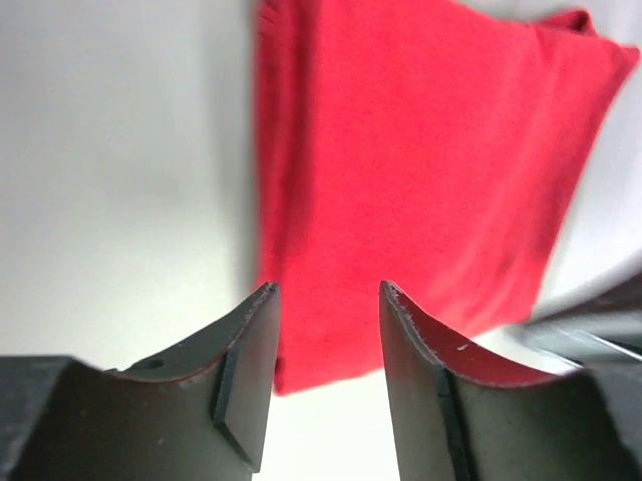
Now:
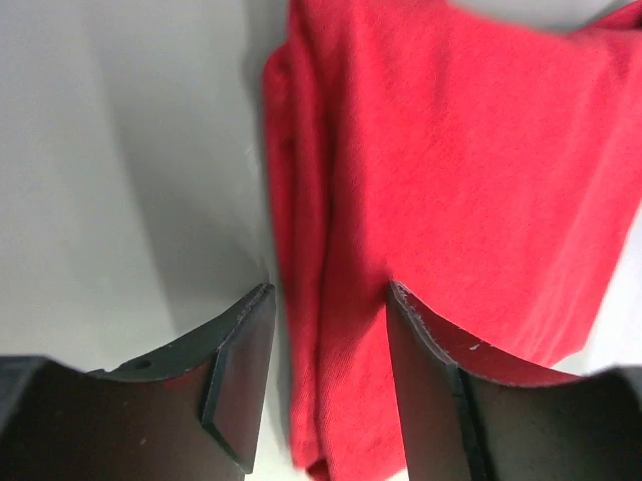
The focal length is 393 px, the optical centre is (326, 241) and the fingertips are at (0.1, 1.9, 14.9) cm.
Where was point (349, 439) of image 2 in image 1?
[301, 325]
